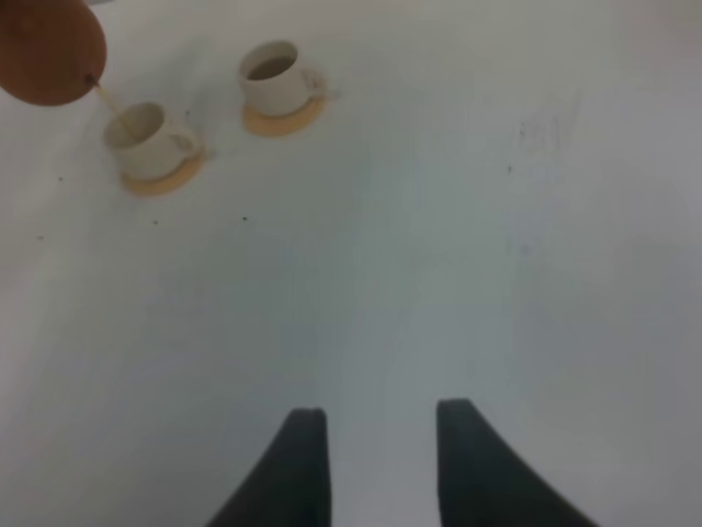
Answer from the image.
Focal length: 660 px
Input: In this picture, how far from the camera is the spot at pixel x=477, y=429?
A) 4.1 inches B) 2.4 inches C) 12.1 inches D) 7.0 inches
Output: A)
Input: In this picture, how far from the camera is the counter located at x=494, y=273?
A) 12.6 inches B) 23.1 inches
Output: A)
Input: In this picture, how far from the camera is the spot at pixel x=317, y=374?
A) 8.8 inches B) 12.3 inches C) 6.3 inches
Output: B)
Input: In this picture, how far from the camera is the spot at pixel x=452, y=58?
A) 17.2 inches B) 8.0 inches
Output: A)
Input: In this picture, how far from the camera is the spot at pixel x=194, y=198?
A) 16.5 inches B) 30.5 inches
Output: A)
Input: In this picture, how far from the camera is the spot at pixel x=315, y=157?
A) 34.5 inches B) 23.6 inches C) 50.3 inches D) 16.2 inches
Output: D)
